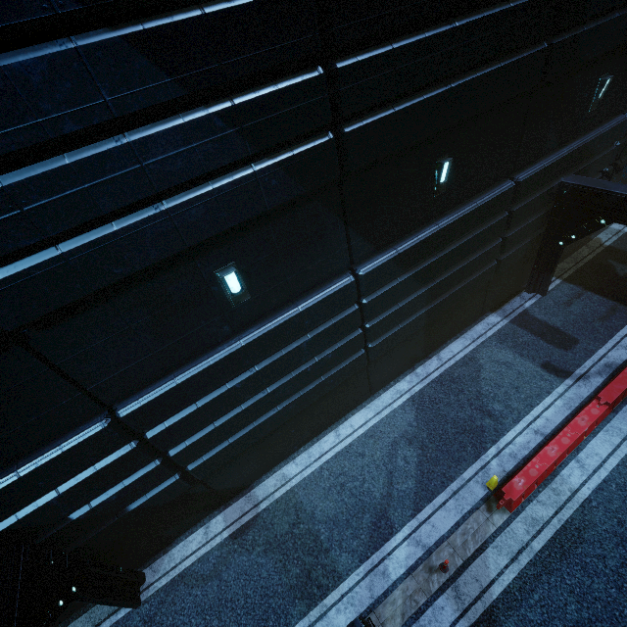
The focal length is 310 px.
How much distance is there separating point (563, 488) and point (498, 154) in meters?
9.30

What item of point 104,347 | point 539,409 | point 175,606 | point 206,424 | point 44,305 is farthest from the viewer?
point 539,409

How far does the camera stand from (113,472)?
6691 millimetres

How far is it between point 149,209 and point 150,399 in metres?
3.73

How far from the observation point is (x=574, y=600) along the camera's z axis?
23.4ft

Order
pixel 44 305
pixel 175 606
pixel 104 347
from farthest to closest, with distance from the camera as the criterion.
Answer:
pixel 175 606 > pixel 104 347 > pixel 44 305

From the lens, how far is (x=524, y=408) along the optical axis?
10.4 metres

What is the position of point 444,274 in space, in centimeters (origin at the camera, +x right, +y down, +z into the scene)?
(409, -121, 981)

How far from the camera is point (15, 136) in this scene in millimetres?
3488

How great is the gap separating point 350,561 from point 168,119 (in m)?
10.6

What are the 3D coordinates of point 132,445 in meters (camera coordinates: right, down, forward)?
(-3.83, 2.79, 6.64)

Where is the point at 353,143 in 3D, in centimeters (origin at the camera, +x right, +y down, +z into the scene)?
(73, -312, 575)

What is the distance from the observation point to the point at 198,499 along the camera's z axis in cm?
920

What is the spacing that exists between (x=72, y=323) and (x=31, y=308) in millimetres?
645

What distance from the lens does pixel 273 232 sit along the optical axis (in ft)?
19.9

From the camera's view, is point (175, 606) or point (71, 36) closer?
point (71, 36)

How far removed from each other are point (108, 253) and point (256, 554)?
9058 mm

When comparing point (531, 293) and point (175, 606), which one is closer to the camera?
point (175, 606)

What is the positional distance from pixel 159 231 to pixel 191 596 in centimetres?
984

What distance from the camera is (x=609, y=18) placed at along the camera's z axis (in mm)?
7766

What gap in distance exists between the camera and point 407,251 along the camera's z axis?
816cm

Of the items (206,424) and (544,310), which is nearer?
(206,424)

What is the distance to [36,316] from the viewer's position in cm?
448
